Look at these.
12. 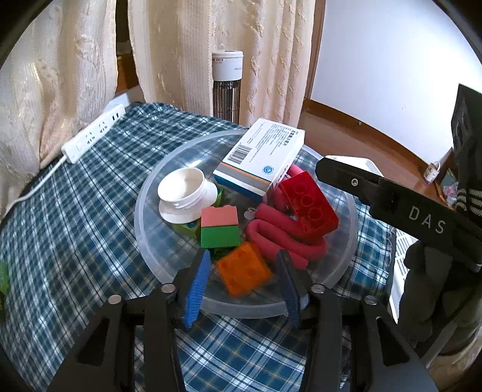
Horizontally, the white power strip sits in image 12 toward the left.
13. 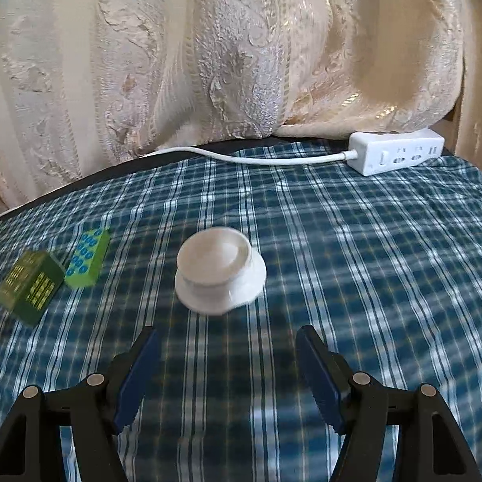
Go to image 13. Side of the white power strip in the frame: right.
